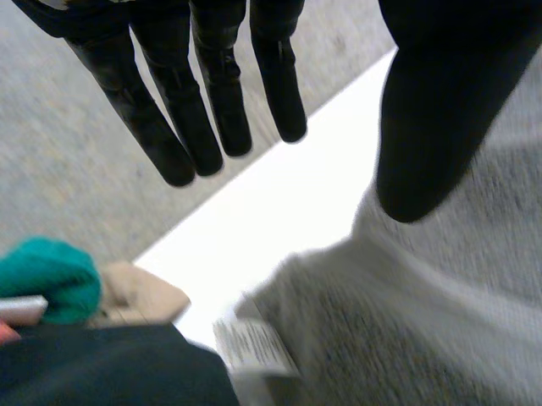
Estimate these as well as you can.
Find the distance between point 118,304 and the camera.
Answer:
Along the camera's viewing axis, point 118,304 is 26.2 centimeters out.
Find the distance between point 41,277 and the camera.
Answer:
Along the camera's viewing axis, point 41,277 is 21.3 centimeters out.
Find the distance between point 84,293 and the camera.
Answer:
Along the camera's viewing axis, point 84,293 is 22.6 centimeters out.
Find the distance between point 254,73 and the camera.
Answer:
Along the camera's viewing axis, point 254,73 is 52.0 centimeters out.
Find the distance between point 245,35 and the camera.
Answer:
Along the camera's viewing axis, point 245,35 is 50.8 centimeters out.
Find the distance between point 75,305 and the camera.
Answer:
Along the camera's viewing axis, point 75,305 is 22.3 centimeters out.
